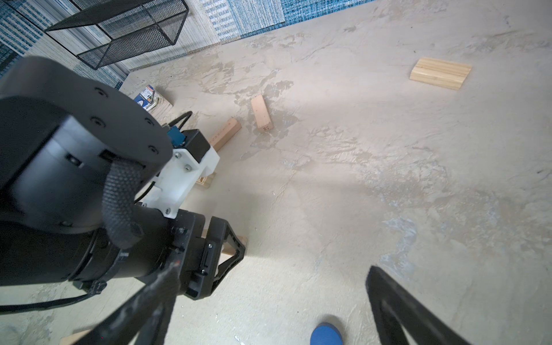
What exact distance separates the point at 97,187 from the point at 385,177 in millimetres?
267

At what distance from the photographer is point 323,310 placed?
205 millimetres

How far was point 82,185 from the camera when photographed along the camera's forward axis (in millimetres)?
93

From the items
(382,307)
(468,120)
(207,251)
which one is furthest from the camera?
(468,120)

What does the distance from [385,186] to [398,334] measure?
18.3 centimetres

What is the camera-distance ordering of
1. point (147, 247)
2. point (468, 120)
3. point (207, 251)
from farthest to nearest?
point (468, 120) → point (207, 251) → point (147, 247)

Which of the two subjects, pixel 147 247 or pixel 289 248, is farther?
pixel 289 248

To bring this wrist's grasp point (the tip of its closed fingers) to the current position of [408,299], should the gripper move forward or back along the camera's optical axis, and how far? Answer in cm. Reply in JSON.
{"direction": "back", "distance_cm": 2.2}

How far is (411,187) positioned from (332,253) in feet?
0.383

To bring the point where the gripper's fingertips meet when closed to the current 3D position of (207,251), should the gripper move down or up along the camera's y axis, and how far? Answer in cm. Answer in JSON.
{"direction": "down", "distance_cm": 1.9}

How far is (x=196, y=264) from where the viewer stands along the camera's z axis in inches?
6.78

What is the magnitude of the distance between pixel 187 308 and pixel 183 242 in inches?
5.88

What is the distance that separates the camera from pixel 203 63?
1.720ft

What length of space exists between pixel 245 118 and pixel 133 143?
0.285 m

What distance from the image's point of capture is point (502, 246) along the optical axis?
0.179 meters

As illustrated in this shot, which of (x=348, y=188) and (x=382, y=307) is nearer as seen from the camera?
(x=382, y=307)

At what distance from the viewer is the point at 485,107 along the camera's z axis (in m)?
0.234

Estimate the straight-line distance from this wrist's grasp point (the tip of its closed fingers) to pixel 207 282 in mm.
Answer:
104

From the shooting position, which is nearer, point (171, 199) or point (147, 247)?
point (147, 247)

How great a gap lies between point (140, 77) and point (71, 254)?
0.691 m

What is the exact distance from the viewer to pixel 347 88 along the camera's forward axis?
12.56 inches

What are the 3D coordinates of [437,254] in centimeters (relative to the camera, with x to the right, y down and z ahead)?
(16.3, 7.8, 19.3)

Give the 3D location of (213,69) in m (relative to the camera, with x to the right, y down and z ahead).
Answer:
(-0.150, -0.237, 0.492)

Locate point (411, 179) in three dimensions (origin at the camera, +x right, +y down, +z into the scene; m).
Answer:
(0.163, 0.010, 0.229)

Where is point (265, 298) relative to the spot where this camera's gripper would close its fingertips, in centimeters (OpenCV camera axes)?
(-0.7, 9.2, 13.4)

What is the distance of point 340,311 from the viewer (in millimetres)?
200

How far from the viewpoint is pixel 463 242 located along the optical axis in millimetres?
190
